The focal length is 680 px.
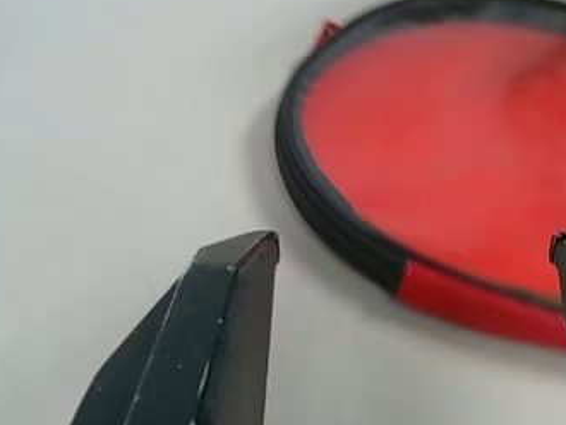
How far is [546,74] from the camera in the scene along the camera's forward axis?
0.28 metres

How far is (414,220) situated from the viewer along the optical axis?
0.723 feet

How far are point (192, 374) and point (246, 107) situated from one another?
228 mm

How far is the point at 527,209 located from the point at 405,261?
5.6 centimetres

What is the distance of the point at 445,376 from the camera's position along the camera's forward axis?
0.635 ft

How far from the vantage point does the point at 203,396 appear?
0.07 metres

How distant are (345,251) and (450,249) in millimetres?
34

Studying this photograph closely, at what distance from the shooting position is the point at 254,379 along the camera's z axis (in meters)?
0.08

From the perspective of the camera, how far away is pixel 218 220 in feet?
0.80

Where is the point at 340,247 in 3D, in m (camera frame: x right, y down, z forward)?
(0.019, 0.011, 0.222)

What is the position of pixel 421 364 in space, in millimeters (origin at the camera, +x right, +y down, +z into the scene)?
(41, 45, 197)

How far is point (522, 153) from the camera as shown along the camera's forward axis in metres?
0.25

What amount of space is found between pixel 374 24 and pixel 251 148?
8.5cm

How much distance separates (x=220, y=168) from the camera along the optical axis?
0.26 metres

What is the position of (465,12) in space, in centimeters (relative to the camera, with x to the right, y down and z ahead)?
(8.5, -9.3, 30.5)

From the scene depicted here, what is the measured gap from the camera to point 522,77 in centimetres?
27.6
